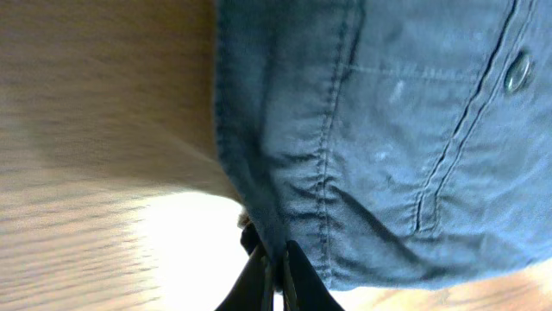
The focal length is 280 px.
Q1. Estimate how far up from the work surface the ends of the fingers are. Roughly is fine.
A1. The drop is 2 centimetres.

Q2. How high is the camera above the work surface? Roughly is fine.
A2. The camera is at 9 centimetres.

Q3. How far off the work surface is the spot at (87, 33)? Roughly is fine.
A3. Its height is 0 centimetres.

